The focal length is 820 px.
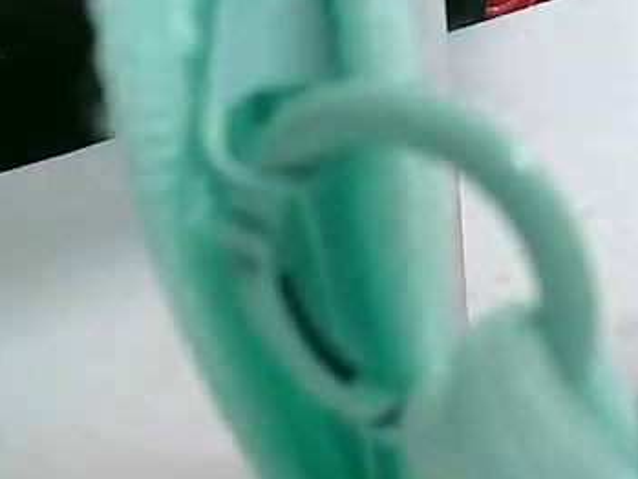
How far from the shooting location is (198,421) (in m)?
0.302

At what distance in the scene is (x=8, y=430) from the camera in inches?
12.50

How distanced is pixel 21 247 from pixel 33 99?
0.158 m

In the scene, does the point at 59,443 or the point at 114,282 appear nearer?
the point at 59,443

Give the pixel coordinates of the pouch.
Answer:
[216, 289]

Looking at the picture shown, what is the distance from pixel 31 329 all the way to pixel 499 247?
20.0 cm

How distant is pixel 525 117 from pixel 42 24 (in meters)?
0.279

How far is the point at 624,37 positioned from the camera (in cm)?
46.5

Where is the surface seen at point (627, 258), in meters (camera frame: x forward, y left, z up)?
(0.323, -0.124, -0.007)

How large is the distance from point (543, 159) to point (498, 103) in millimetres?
59

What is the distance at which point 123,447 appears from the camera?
11.80 inches

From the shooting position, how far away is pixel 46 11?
1.631 feet

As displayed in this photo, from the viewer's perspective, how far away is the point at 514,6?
1.331 meters

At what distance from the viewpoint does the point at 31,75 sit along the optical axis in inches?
20.66

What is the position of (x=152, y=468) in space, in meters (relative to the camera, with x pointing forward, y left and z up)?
(0.289, 0.057, -0.080)

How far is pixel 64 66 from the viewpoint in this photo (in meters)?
0.523
